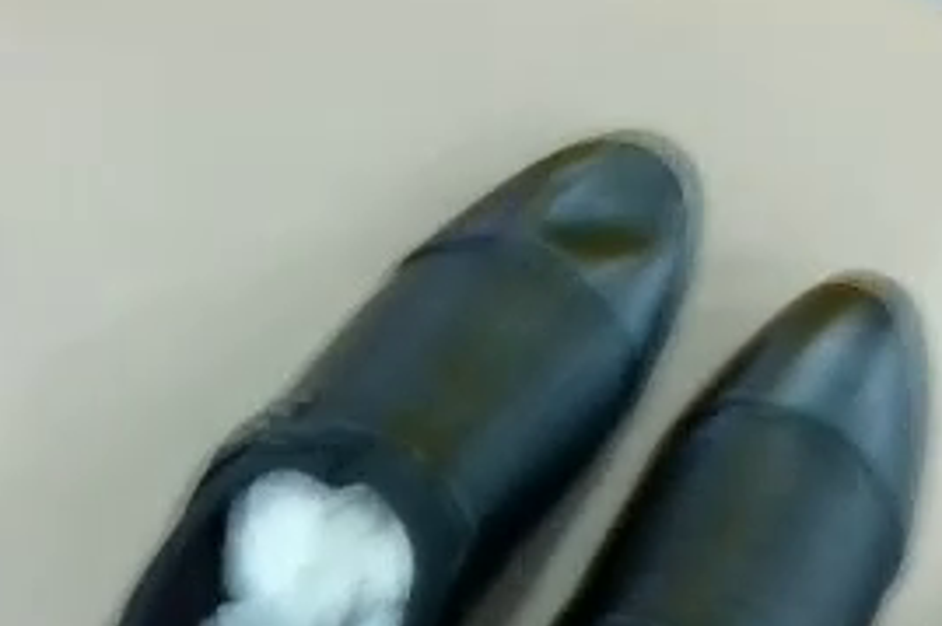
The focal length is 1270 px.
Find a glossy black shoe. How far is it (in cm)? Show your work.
Position in the image: (474, 386)
Endpoints: (278, 406), (492, 575)
Apparent size = √((492 − 278)² + (575 − 406)²) = 273 px
True size ≈ 7.2 cm
Depth = focal length × true size ÷ apparent size = 1270 × 7.2 ÷ 273 = 33.5 cm
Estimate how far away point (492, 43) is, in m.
0.450
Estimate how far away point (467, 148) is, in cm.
43.7
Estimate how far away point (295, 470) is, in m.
0.316
